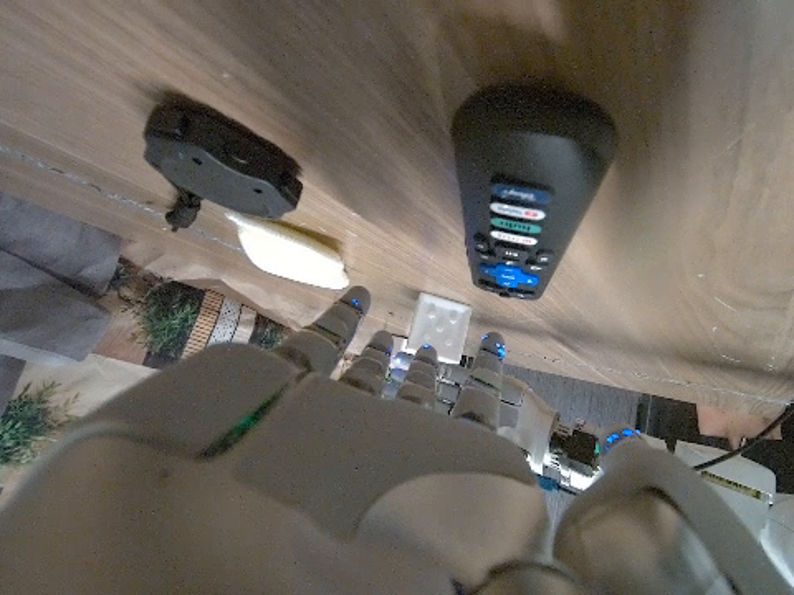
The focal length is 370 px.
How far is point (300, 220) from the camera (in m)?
0.246
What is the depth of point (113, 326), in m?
0.510
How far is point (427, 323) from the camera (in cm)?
35.7
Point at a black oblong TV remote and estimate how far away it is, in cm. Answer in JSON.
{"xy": [535, 138], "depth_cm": 8.8}
